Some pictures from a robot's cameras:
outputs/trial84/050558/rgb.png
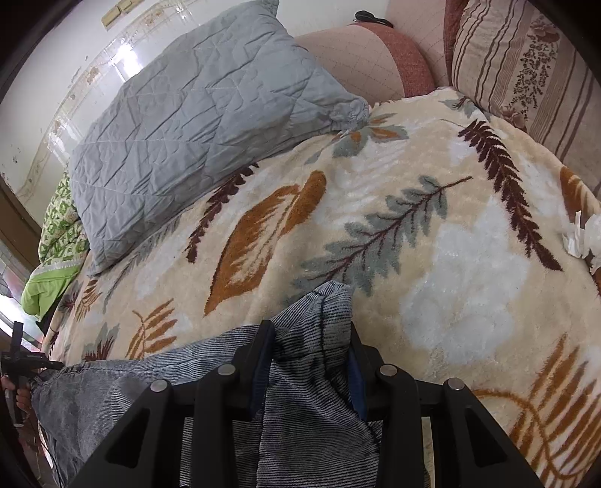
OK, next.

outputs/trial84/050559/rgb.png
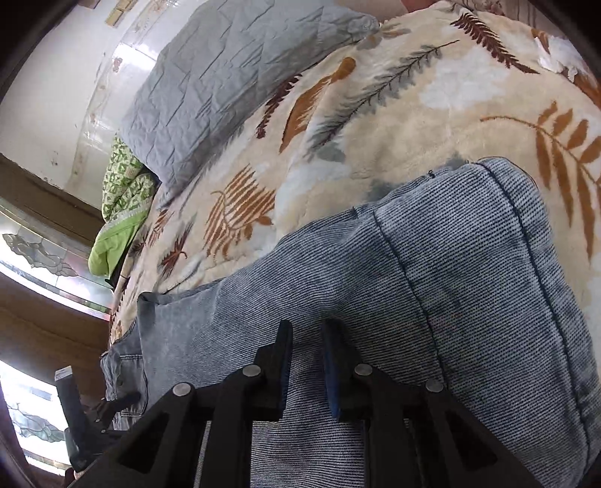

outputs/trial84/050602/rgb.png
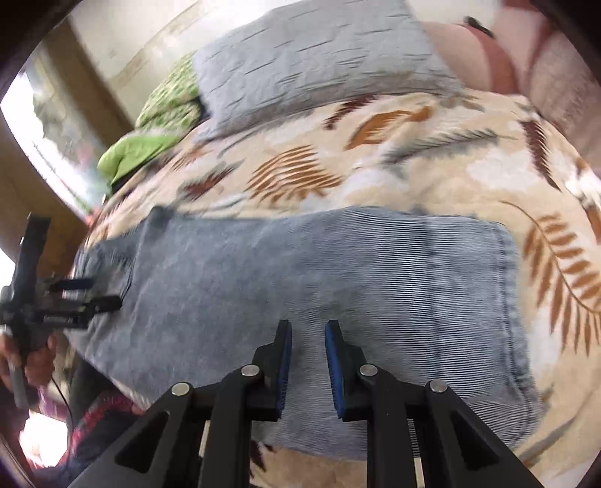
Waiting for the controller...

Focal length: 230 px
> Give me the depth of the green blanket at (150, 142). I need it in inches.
21.5 inches
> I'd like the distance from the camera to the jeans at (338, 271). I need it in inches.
6.4 inches
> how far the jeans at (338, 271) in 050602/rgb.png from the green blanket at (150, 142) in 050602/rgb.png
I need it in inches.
29.8 inches
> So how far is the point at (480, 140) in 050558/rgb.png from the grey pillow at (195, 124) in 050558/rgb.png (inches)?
15.1 inches
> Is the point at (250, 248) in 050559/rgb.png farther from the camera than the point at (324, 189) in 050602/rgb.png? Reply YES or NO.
NO
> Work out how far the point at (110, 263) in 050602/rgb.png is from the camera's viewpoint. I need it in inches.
11.2 inches
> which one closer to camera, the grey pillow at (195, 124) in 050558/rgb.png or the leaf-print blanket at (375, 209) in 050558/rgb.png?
the leaf-print blanket
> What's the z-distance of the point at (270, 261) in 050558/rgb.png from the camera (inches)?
6.9 inches
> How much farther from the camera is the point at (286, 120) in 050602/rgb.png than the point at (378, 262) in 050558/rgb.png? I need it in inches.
10.0 inches
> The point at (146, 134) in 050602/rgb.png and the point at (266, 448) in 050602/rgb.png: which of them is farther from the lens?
the point at (146, 134) in 050602/rgb.png
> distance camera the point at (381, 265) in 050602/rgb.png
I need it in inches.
6.0 inches
